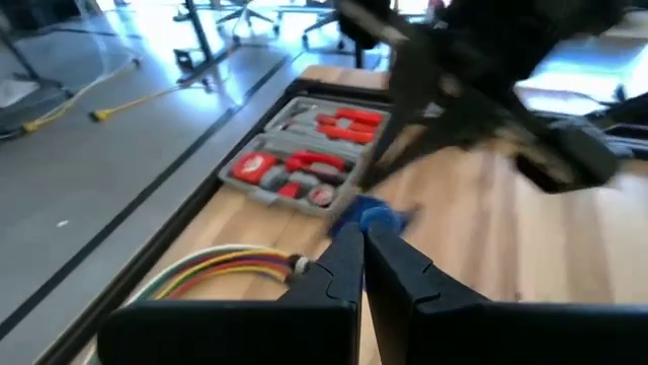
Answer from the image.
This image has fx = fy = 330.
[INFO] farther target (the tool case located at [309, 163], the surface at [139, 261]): the tool case located at [309, 163]
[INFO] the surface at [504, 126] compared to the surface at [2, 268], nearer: the surface at [504, 126]
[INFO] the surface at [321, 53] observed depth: 2.97 m
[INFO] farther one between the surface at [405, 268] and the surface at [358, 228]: the surface at [358, 228]
